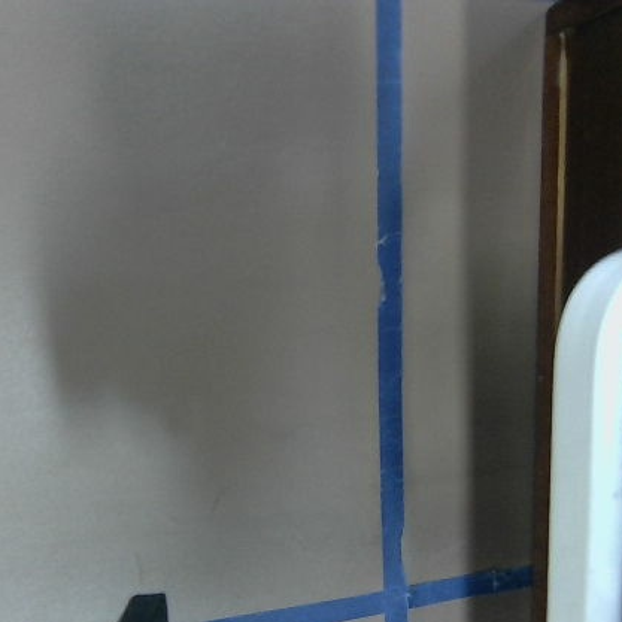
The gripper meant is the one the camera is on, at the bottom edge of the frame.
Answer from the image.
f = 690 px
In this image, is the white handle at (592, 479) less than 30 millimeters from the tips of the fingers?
no
